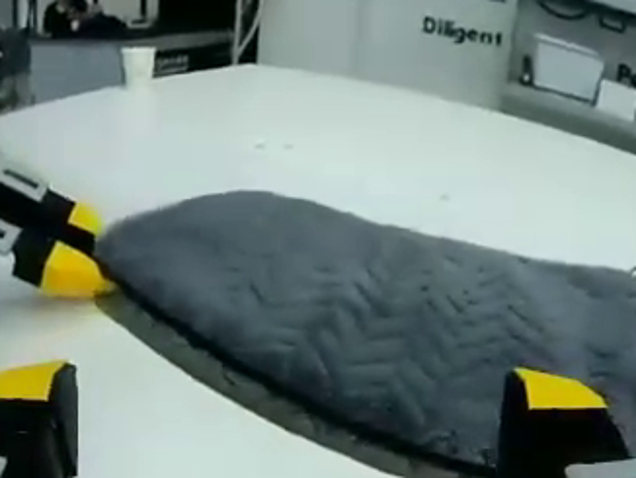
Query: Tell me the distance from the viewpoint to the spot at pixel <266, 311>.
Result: Approximately 22.4 cm.
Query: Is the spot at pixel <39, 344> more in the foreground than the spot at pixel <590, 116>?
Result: Yes.
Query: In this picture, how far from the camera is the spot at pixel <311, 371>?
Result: Approximately 19.5 cm.
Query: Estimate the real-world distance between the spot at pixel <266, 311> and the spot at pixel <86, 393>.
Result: Approximately 10.8 cm.
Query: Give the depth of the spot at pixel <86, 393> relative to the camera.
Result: Approximately 17.8 cm.
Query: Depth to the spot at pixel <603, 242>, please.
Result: Approximately 37.9 cm.
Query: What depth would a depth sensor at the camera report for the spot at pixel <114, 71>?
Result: Approximately 193.2 cm.
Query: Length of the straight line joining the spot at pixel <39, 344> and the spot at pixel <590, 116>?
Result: Approximately 221.8 cm.
